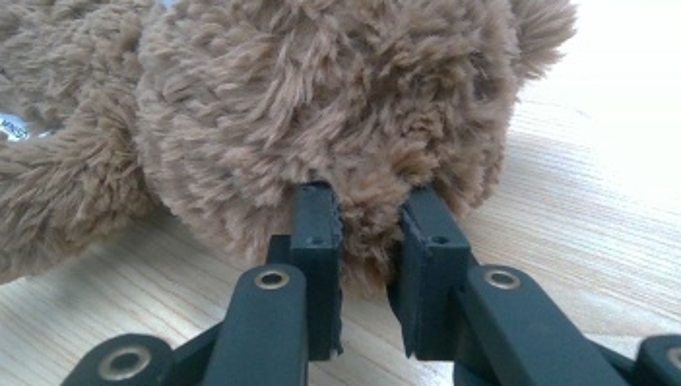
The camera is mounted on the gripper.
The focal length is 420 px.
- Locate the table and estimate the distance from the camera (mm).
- (631, 218), 155 mm
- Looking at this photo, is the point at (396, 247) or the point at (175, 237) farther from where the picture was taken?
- The point at (175, 237).
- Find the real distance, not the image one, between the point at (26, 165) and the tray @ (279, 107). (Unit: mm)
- No tray in this image.
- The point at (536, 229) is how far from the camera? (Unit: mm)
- Roughly 158 mm.
